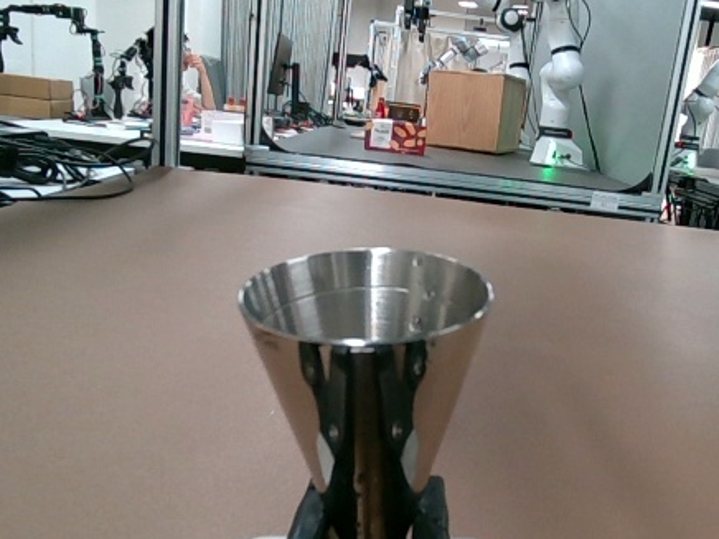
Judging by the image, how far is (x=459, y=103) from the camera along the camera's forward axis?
2663 mm

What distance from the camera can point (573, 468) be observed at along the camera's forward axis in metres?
0.306

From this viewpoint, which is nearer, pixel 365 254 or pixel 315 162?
pixel 365 254

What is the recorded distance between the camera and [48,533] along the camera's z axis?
0.239 metres

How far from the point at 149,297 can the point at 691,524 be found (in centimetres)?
39.7

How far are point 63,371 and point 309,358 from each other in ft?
1.032

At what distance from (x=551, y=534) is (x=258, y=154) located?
1.638 meters

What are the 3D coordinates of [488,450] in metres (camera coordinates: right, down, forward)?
(0.065, 0.091, 0.317)

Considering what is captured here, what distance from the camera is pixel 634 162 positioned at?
1.961 metres

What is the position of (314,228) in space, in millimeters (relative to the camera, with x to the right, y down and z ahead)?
(-56, -53, 826)

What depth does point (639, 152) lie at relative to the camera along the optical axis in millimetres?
1924

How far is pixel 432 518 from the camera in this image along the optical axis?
137mm

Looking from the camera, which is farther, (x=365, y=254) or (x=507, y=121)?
(x=507, y=121)

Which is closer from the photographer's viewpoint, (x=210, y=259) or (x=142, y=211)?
(x=210, y=259)

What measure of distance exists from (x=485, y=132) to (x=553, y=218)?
1.543m

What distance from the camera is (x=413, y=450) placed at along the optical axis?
0.108 metres

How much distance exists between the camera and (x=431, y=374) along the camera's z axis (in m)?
0.100

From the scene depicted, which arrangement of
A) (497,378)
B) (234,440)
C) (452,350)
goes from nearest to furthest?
(452,350), (234,440), (497,378)

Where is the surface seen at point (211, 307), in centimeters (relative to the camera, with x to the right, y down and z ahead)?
(-11.1, 2.9, 49.5)

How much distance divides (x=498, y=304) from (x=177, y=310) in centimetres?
27.4

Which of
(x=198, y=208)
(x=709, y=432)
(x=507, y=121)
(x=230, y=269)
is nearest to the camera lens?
(x=709, y=432)

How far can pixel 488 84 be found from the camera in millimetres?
2594

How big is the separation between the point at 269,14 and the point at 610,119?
1.243 m
